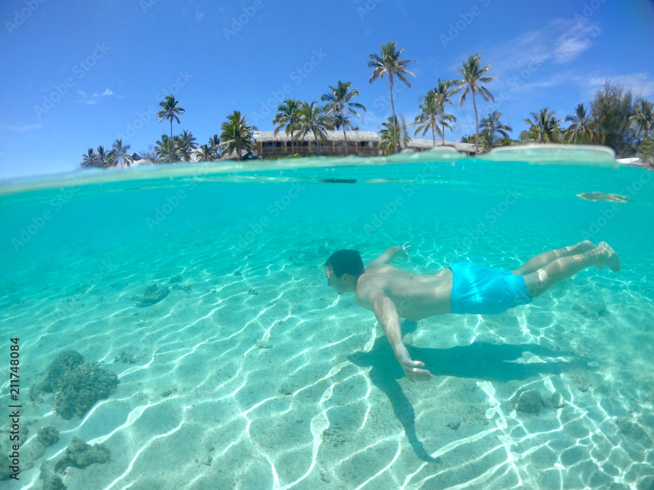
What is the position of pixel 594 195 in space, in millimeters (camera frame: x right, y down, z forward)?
(17478, -3273, 21594)

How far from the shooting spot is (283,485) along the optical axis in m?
3.14

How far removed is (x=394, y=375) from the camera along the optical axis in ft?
14.4

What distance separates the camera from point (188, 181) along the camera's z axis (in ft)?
86.5

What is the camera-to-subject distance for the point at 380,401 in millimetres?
4016

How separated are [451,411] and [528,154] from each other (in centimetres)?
1571

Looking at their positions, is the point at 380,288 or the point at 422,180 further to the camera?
the point at 422,180

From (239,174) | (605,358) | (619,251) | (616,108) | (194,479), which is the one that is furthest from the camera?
(239,174)

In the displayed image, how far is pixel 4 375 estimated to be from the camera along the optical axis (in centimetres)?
504

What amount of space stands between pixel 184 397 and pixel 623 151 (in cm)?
1441

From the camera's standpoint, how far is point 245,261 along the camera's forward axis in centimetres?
941

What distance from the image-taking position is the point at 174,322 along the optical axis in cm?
614

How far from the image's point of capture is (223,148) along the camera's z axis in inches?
1565

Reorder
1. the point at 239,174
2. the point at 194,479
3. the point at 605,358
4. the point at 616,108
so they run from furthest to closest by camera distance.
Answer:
the point at 239,174 > the point at 616,108 > the point at 605,358 > the point at 194,479

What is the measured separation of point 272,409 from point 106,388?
7.71 feet

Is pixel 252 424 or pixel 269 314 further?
pixel 269 314

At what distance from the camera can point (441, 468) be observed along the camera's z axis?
3244mm

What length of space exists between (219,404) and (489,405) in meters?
3.30

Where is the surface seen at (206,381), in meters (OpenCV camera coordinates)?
(-1.64, 1.87, 4.51)

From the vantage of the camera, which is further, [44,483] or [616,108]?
[616,108]

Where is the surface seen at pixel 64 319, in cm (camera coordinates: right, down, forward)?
(-540, 153, 679)

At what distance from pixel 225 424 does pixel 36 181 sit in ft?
74.3

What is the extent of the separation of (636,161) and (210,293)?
1568cm
